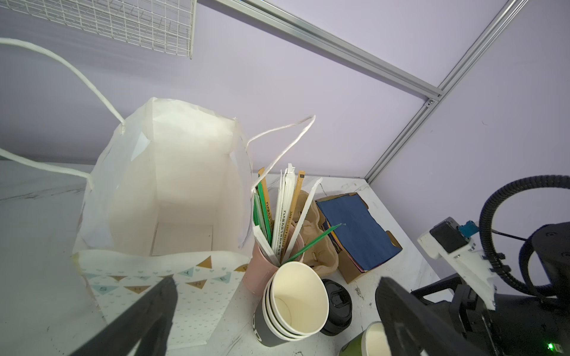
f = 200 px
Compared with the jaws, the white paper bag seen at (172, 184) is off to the left.
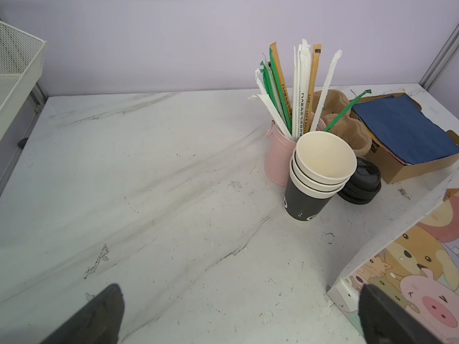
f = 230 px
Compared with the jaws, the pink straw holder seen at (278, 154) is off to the right.
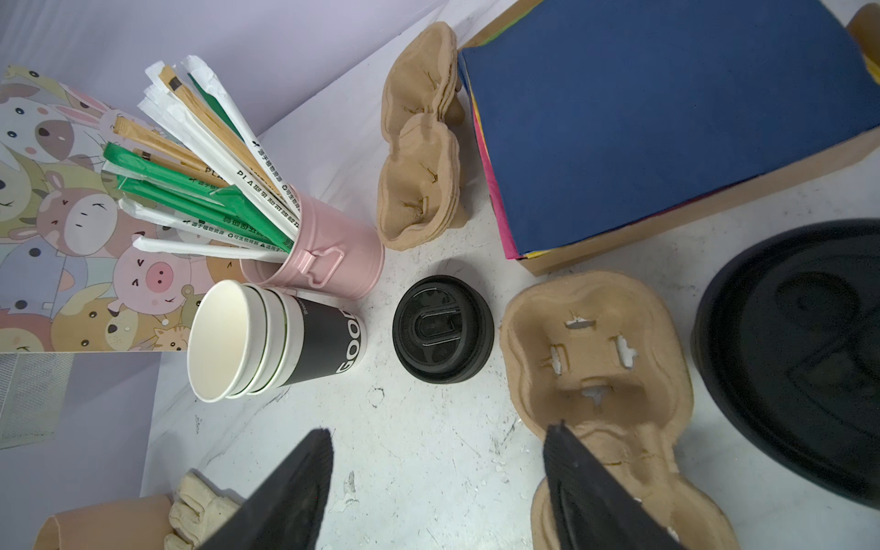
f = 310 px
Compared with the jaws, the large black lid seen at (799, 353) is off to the right.
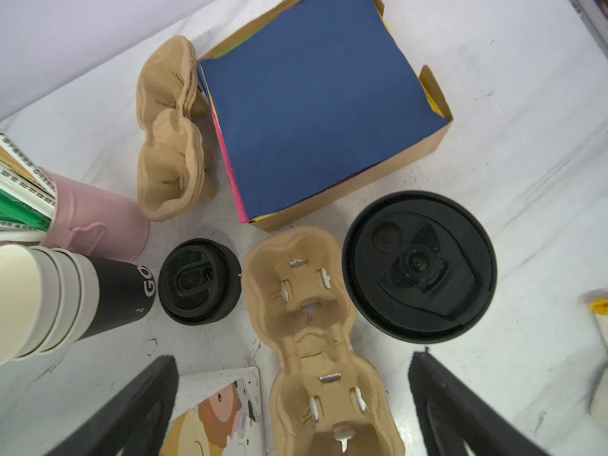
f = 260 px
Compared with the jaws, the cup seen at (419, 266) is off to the right.
